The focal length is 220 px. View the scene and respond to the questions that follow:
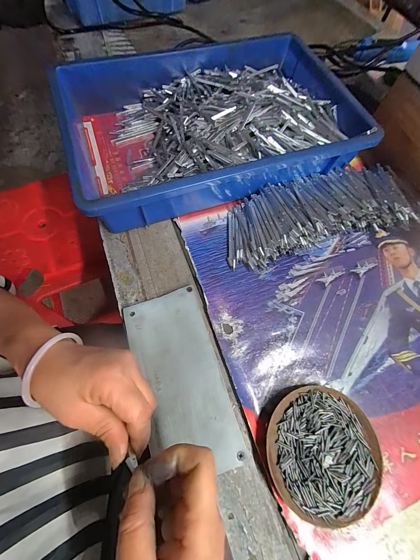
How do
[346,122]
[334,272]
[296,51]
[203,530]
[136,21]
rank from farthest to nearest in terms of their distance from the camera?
1. [136,21]
2. [296,51]
3. [346,122]
4. [334,272]
5. [203,530]

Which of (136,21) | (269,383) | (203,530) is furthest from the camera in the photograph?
(136,21)

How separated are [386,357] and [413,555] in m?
0.181

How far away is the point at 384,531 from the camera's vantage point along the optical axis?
0.718 feet

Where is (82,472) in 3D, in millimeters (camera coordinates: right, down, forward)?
(-150, 226, 262)

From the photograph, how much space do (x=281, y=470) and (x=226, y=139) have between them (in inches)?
16.71

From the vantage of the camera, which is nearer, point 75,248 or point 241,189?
point 241,189

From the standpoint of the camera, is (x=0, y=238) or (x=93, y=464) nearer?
(x=93, y=464)

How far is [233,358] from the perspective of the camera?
0.887ft

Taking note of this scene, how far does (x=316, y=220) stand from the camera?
0.312 m

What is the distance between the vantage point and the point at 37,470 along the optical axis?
22.7 cm

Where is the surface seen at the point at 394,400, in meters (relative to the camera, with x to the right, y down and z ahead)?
(0.219, 0.143, 0.265)

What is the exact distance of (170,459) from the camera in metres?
0.156

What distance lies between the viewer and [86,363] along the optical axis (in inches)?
7.26

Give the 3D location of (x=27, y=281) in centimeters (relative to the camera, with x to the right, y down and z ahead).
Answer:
(-39.5, 0.2, 48.3)

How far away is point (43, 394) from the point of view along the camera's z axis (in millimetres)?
179

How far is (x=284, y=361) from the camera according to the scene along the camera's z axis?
275mm

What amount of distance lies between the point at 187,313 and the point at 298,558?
10.13 inches

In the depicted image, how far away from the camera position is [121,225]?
0.307m

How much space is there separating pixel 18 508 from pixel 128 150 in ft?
1.510

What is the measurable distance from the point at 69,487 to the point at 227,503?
171mm

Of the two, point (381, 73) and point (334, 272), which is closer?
point (334, 272)

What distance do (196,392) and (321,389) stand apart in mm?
142
